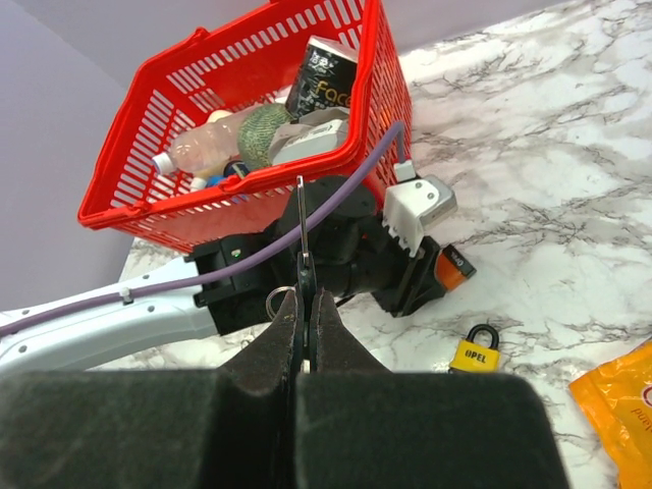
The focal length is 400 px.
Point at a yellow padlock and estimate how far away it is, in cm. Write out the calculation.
Location: (474, 357)
Endpoints: (458, 347), (497, 347)
Size in pixels = 497 - 458 = 39 px
Real size ≈ 4.2 cm
Depth = focal length * real size / size in pixels = 400 * 4.2 / 39 = 43.1 cm
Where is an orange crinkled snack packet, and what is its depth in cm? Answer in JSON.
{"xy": [612, 394], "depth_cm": 34.6}
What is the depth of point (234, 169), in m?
0.662
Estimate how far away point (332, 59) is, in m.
0.496
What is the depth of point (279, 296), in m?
0.339
